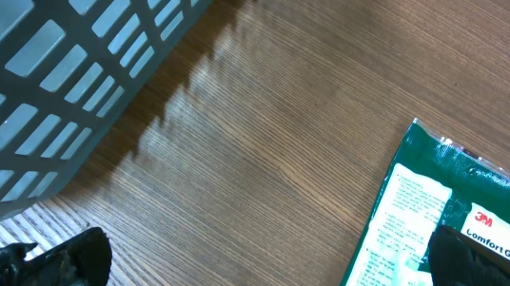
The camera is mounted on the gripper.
Input: From the tips of the fingers, how far forward along the approach axis is the green package? Give it in inches.
Output: 5.8
Input: The green package: left or right of the hand?
Output: right
